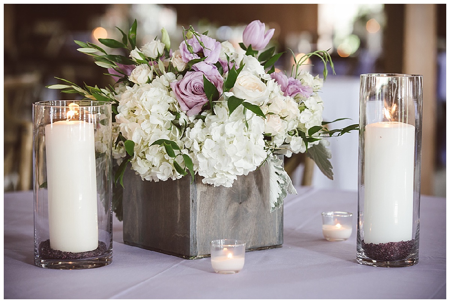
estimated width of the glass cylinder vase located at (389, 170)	0.1 meters
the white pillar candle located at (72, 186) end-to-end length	0.2 meters
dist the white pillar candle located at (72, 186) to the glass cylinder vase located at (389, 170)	0.5 meters
